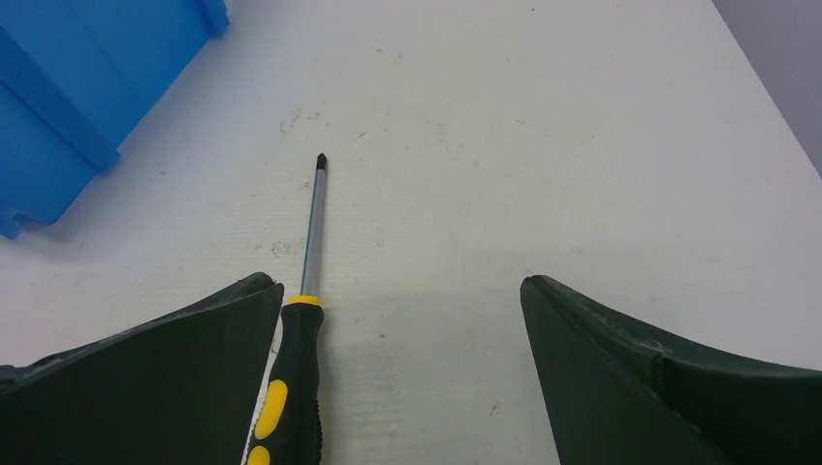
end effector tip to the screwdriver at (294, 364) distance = 7.1cm.
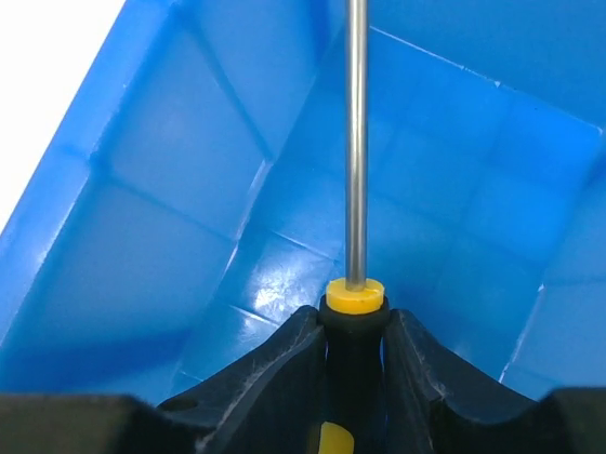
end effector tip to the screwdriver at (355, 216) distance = 3.7cm.
